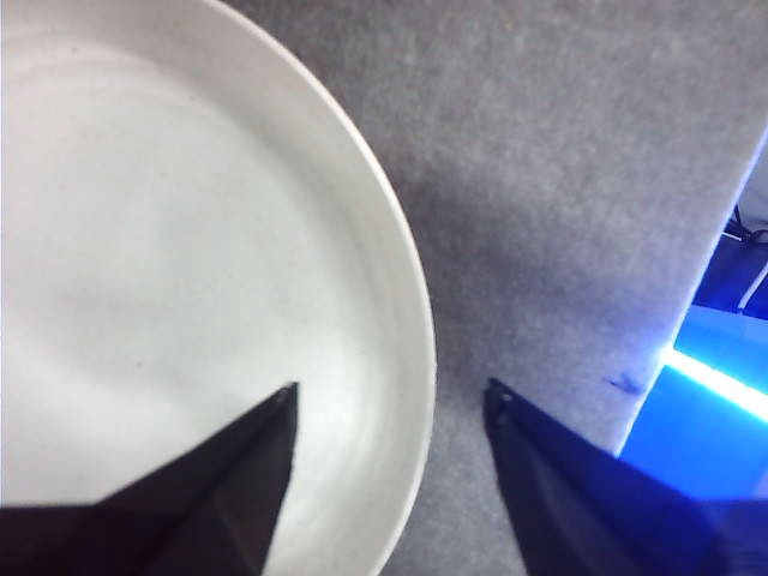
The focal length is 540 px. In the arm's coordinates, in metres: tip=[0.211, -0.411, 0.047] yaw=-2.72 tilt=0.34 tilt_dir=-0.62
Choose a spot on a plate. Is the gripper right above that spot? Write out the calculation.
Plate: pixel (180, 276)
Going straight down, the gripper lands at: (413, 392)
Error right in the picture ~ -0.072 m
Error up in the picture ~ 0.030 m
Picture right, in the arm's axes = (cos(yaw), sin(yaw)) = (cos(-2.72), sin(-2.72)) = (-0.912, -0.409)
Picture up, in the arm's axes = (-sin(yaw), cos(yaw)) = (0.409, -0.912)
Move = error right * picture right + error up * picture up = -0.072 * (-0.912, -0.409) + 0.030 * (0.409, -0.912) = (0.078, 0.002) m
Target = tip + move = (0.211, -0.411) + (0.078, 0.002) = (0.289, -0.409) m
Distance to move = sqrt(0.078**2 + 0.002**2) = 0.078 m
Lined up (within 0.02 m)? 0.078 >= 0.02, so no
